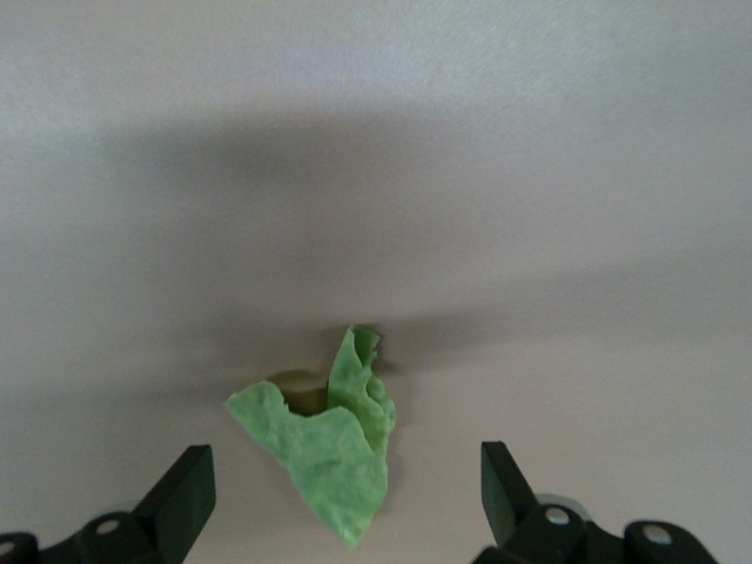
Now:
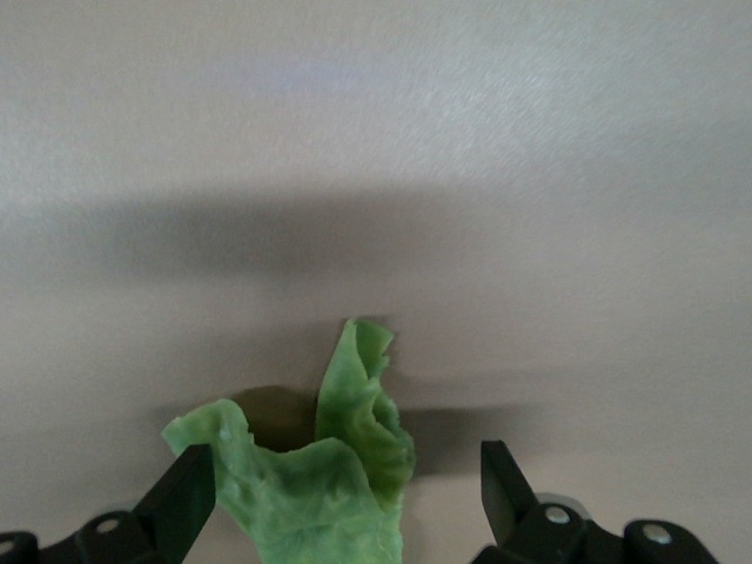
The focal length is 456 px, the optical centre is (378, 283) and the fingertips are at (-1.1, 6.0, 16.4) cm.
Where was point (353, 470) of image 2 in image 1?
[353, 427]
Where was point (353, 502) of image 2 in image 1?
[354, 447]
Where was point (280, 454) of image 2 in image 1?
[306, 418]
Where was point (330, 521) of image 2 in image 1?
[339, 458]
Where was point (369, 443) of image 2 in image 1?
[364, 409]
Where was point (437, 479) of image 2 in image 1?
[413, 429]
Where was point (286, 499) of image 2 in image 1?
[309, 445]
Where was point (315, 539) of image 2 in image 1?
[329, 469]
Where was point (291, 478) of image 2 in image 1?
[313, 432]
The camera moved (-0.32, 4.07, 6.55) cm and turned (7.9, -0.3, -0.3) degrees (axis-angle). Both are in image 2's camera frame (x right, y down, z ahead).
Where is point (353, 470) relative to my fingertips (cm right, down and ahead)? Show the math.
In image 1: (353, 427)
Lens distortion: small
Corrected for the turn = (353, 427) rotated by (-7.9, 0.3, 0.3) degrees = (353, 500)
Parallax in y = 500 − 470 = 30 px
Pixels from centre = 500 − 283 = 217 px
Depth = (focal length × move down − pixels from centre × move ahead) / parallax = (456 × 4.07 − 217 × 6.55) / 30 = (1855.92 − 1421.35) / 30 = 434.57 / 30 = 14.5 cm
Right of the camera = (x − centre x) × depth / focal length = (353 − 378) × 14.5 / 456 = -0.8 cm
Down from the camera = (y − centre y) × depth / focal length = (470 − 283) × 14.5 / 456 = 5.9 cm
Offset = (right, down, depth) − fingertips = (-0.8, 5.9, 14.5) − (-1.1, 6.0, 16.4) = (0.3, -0.1, -1.9) cm
If I closed now, would that point be between the fingertips? yes
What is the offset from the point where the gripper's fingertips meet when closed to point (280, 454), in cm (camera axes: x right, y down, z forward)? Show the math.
In image 1: (306, 418)
Lens distortion: small
Corrected for the turn = (306, 418) rotated by (-7.9, 0.3, 0.3) degrees = (304, 489)
Parallax in y = 489 − 454 = 35 px
Pixels from centre = 489 − 283 = 206 px
Depth = (focal length × move down − pixels from centre × move ahead) / parallax = (456 × 4.07 − 206 × 6.55) / 35 = (1855.92 − 1349.3) / 35 = 506.62 / 35 = 14.5 cm
Right of the camera = (x − centre x) × depth / focal length = (280 − 378) × 14.5 / 456 = -3.1 cm
Down from the camera = (y − centre y) × depth / focal length = (454 − 283) × 14.5 / 456 = 5.4 cm
Offset = (right, down, depth) − fingertips = (-3.1, 5.4, 14.5) − (-1.1, 6.0, 16.4) = (-2.0, -0.6, -1.9) cm
If I closed now, would that point be between the fingertips? maybe
